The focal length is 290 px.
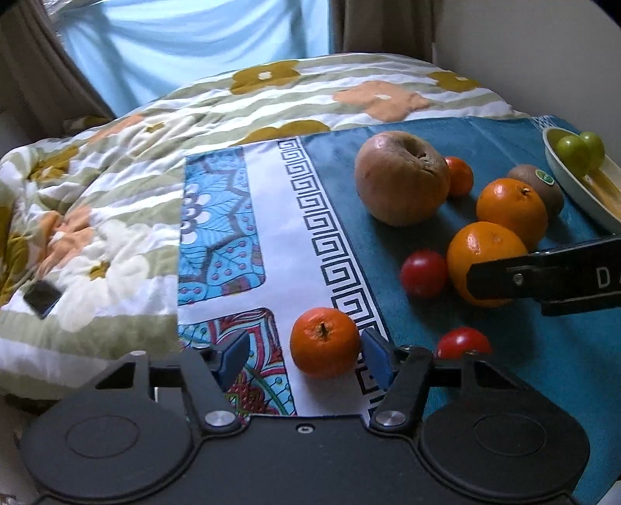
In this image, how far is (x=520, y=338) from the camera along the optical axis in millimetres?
151

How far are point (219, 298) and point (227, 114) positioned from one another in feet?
2.576

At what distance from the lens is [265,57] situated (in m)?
1.174

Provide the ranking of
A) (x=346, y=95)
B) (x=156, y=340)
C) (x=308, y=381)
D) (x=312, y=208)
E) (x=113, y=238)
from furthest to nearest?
(x=346, y=95), (x=113, y=238), (x=156, y=340), (x=312, y=208), (x=308, y=381)

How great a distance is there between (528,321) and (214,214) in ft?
0.861

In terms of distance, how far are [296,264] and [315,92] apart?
0.788 m

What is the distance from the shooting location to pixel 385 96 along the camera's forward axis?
2.401ft

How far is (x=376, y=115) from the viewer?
0.673 meters

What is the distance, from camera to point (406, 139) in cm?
18.3

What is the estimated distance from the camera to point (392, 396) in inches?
2.80

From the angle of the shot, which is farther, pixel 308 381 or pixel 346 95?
pixel 346 95

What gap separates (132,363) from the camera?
0.084 m

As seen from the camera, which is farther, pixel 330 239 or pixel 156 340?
pixel 156 340

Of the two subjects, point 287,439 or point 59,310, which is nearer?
point 287,439

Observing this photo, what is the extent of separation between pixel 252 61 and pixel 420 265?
4.881 ft

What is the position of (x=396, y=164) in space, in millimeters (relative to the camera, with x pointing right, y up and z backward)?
(57, 65, -167)

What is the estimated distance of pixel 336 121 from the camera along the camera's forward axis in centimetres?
66.0

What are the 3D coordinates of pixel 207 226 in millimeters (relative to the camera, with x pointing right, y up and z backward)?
(-82, 36, -231)

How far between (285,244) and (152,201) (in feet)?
1.691

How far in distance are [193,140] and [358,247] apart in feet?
2.281

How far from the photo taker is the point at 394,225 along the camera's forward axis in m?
0.198

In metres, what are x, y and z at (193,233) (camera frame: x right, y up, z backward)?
(-0.093, 0.030, -0.226)

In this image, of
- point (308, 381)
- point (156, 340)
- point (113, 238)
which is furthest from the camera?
point (113, 238)
